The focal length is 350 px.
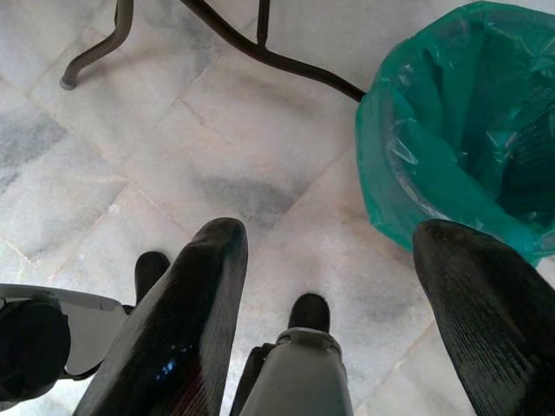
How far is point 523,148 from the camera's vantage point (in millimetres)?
485

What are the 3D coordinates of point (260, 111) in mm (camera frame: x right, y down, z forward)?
(-33, -183, 676)

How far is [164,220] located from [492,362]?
64.7 cm

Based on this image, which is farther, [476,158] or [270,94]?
[270,94]

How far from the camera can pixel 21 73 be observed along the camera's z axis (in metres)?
0.743

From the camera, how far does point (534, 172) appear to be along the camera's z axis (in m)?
0.469

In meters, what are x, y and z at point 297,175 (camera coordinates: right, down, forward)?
(0.036, -0.056, 0.653)

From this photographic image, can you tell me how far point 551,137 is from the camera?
43.9cm

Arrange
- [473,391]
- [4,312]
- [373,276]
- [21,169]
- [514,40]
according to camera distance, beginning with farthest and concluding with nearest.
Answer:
[21,169] > [373,276] > [514,40] > [4,312] > [473,391]

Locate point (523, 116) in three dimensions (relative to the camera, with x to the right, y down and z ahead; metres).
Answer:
(0.324, -0.118, 0.456)

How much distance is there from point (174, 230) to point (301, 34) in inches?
18.10

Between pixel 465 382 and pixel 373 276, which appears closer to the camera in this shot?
pixel 465 382

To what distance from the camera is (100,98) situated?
71.3cm

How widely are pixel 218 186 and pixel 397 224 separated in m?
0.362

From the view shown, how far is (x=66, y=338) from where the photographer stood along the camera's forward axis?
1.091 feet

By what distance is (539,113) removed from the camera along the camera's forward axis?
44.0 cm

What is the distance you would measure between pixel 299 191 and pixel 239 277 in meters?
0.557

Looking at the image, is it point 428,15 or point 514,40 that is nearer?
point 514,40

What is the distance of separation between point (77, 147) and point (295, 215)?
0.460 metres

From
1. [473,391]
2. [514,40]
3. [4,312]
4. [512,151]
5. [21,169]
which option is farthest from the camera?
[21,169]

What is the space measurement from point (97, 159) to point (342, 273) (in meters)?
0.525

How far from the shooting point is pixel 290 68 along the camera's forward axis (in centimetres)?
56.6

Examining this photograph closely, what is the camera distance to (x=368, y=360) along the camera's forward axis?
598 mm
